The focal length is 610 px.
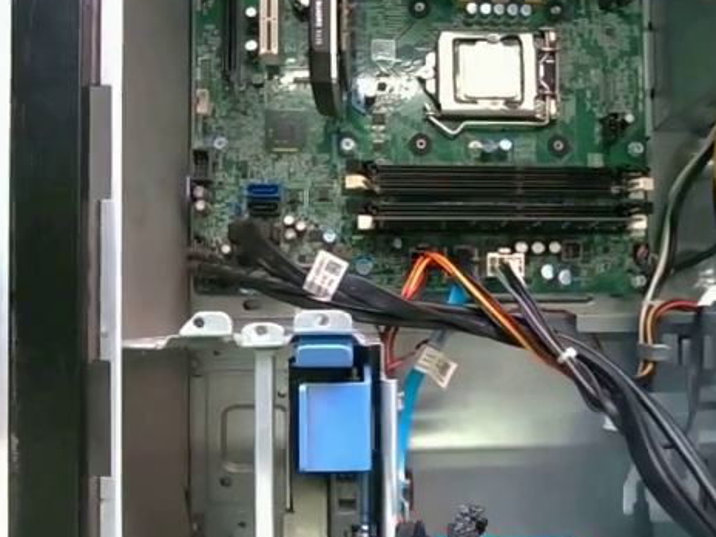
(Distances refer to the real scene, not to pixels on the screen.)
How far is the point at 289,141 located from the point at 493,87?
4.39 inches

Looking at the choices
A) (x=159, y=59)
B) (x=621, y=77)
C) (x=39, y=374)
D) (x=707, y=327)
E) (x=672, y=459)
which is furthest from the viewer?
(x=621, y=77)

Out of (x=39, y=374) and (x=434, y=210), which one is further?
(x=434, y=210)

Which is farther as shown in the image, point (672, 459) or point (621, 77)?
point (621, 77)

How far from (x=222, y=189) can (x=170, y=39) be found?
7.4cm

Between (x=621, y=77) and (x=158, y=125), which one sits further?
(x=621, y=77)

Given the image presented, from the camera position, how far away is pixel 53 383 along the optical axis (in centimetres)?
16.3

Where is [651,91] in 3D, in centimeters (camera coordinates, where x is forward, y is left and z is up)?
(34.0, -16.7, 10.0)

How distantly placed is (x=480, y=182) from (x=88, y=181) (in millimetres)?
202

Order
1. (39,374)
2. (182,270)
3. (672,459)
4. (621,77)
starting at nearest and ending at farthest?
(39,374), (672,459), (182,270), (621,77)

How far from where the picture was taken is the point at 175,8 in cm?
31.0

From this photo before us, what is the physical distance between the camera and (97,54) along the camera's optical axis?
17.8 centimetres

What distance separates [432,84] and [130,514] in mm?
250

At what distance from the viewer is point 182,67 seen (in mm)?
321

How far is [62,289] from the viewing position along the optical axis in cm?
16.5

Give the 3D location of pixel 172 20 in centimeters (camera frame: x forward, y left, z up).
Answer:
(30.6, 8.9, 11.8)

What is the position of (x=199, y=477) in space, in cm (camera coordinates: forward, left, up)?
(32.6, 8.5, -11.2)

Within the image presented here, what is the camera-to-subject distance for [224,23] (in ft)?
1.095

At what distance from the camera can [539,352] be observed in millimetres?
266

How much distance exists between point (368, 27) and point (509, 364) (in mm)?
200

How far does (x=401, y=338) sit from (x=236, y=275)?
0.262ft

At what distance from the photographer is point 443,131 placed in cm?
32.8

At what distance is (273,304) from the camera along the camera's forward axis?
1.067 feet
